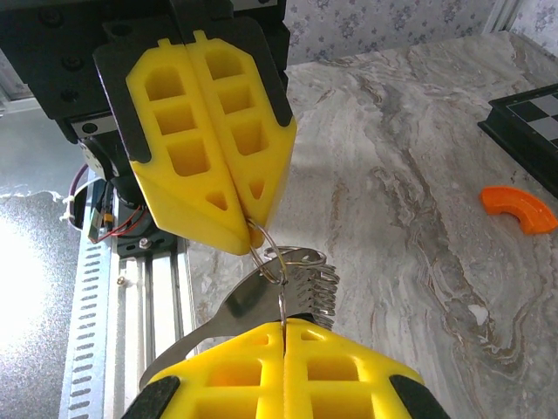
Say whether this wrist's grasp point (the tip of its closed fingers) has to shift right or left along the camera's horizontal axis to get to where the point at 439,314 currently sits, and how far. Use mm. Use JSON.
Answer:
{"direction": "right", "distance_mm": 166}

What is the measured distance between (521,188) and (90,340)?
0.556m

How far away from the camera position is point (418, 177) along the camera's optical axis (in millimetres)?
471

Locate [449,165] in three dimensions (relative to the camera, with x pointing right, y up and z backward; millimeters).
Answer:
(241, 63, -483)

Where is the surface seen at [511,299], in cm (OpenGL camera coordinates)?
(24.8, -9.6, -36.1)

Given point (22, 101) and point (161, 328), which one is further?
point (22, 101)

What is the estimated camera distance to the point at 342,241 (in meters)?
0.412

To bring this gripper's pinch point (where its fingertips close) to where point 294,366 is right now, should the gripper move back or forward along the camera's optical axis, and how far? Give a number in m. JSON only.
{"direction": "back", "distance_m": 0.026}

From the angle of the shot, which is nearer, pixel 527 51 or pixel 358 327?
pixel 358 327

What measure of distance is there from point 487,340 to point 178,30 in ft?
1.250

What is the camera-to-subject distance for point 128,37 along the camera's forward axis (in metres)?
0.104

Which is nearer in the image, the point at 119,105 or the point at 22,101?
the point at 119,105

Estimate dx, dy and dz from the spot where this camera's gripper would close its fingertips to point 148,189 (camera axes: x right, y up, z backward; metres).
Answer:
(-0.039, 0.041, -0.004)

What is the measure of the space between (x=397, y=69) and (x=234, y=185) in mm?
639

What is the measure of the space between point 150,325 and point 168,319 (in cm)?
2.0

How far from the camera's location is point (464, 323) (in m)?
0.348

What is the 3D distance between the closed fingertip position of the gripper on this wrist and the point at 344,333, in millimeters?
276

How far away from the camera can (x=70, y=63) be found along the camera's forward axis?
115 mm

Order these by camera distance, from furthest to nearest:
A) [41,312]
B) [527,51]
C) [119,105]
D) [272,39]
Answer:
[527,51] → [41,312] → [272,39] → [119,105]

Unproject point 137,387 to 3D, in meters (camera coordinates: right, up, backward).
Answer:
(-0.136, -0.169, -0.322)

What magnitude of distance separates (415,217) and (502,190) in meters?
0.115

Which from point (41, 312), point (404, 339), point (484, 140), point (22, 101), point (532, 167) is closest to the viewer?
point (404, 339)

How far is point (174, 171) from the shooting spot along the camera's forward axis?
9.5cm

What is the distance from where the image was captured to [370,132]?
0.530 m

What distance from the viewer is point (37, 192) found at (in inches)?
18.68

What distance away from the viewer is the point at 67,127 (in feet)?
0.456
